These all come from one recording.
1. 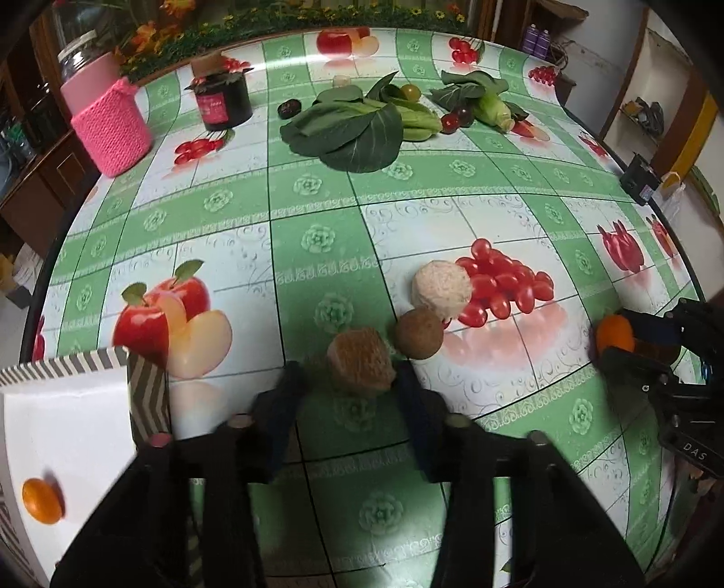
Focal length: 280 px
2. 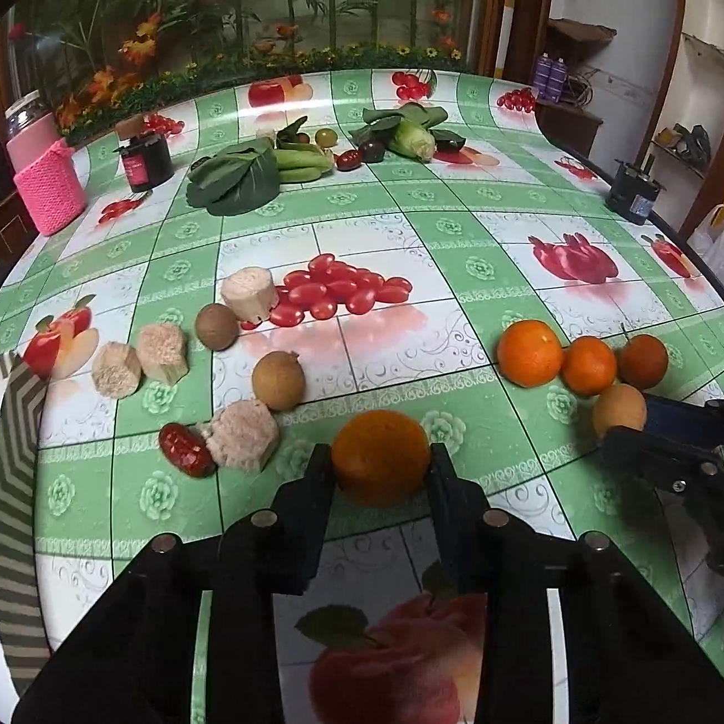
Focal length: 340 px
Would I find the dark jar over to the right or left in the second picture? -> left
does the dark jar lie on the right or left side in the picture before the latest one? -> left
